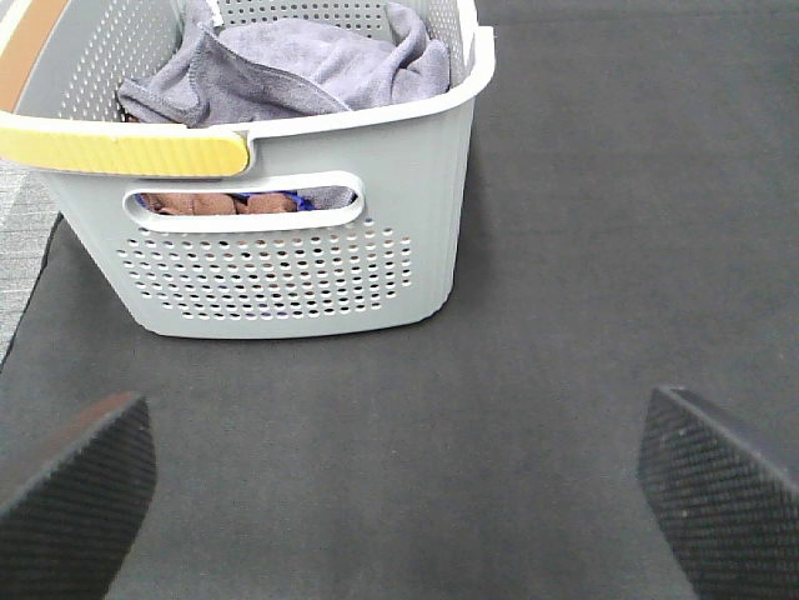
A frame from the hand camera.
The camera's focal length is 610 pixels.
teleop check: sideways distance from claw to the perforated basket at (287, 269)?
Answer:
6 centimetres to the left
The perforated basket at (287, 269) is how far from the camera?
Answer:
36 centimetres
